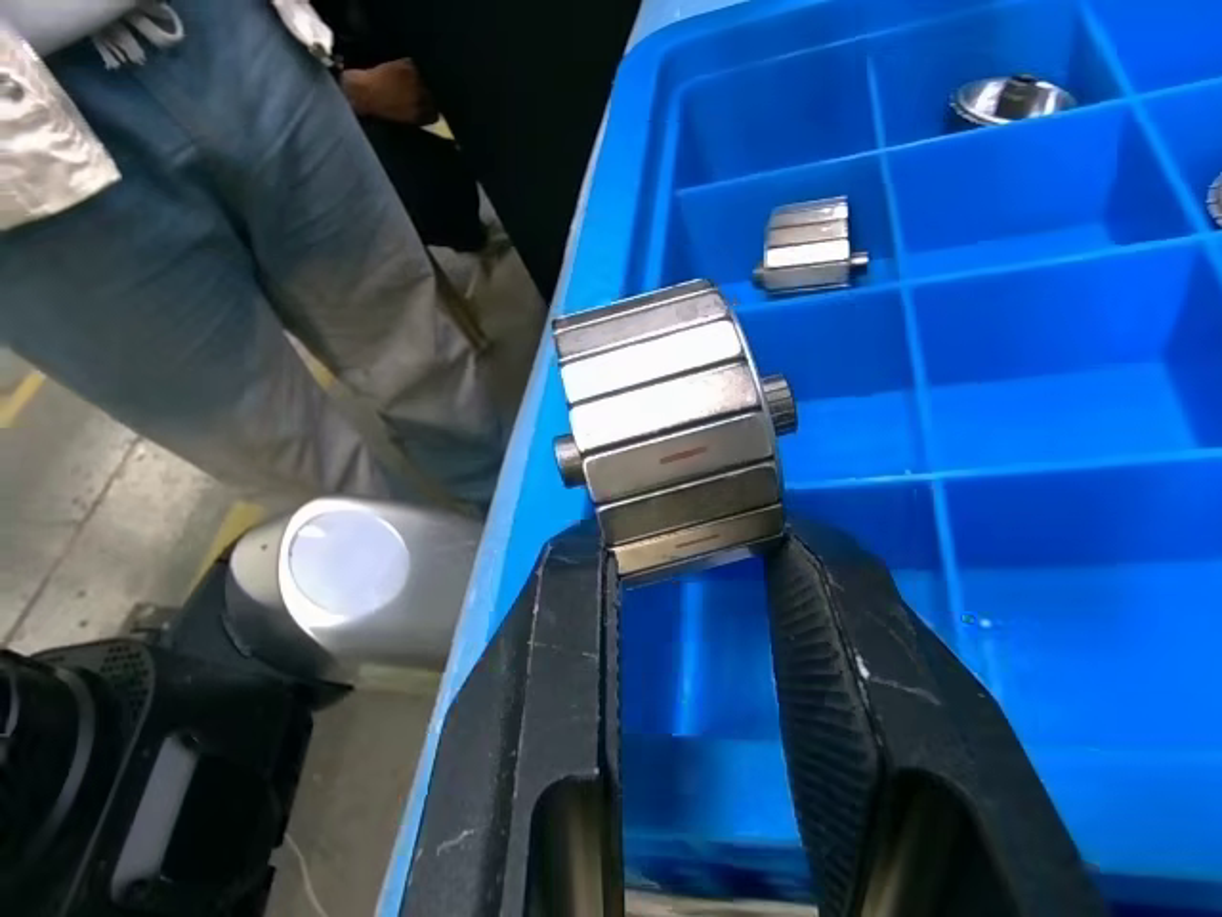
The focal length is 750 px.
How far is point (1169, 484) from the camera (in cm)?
12.4
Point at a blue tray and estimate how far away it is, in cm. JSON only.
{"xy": [1012, 386], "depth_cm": 16.4}
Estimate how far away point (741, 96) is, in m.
0.211
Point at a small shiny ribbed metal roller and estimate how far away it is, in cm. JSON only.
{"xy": [676, 419], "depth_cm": 9.2}
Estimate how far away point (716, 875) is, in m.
0.101
